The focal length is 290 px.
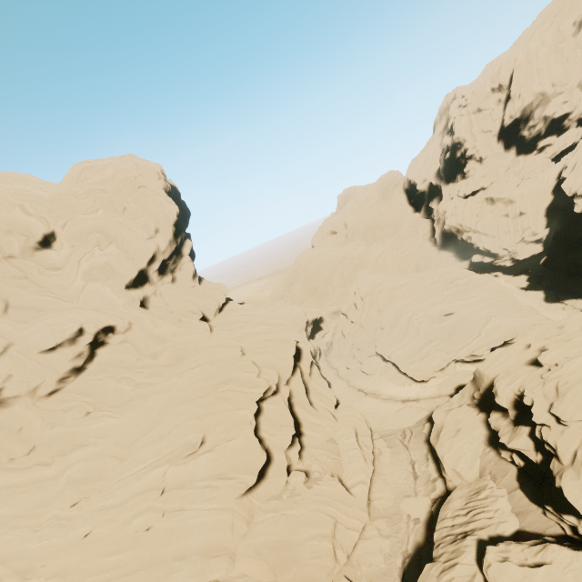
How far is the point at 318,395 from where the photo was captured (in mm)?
33812

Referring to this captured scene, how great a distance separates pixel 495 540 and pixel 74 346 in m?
32.9

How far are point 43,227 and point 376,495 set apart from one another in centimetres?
4150

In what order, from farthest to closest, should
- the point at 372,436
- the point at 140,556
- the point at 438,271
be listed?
the point at 438,271, the point at 372,436, the point at 140,556

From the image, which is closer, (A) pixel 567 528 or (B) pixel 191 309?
(A) pixel 567 528

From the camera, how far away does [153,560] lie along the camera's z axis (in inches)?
714

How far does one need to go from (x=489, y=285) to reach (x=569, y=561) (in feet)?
144

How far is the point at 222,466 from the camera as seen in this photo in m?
21.7

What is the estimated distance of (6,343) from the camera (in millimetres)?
23641

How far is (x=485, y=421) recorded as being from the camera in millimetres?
24969

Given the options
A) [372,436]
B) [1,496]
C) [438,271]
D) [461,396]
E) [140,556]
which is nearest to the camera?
[140,556]

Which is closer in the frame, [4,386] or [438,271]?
[4,386]

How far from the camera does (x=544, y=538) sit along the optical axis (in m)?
14.6

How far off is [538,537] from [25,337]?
37187 millimetres

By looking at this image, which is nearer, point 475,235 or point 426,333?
point 426,333

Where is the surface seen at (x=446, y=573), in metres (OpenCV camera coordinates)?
(8.62, 15.69, 16.17)

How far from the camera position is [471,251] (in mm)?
65312

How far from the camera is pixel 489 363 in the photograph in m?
27.2

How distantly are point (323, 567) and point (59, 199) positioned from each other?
132 feet

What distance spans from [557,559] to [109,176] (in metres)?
45.7

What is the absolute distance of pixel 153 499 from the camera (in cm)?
2016

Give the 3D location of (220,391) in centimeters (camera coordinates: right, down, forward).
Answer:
(-618, 882, 2553)

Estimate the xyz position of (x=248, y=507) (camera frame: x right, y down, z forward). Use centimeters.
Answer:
(-310, 1590, 2133)
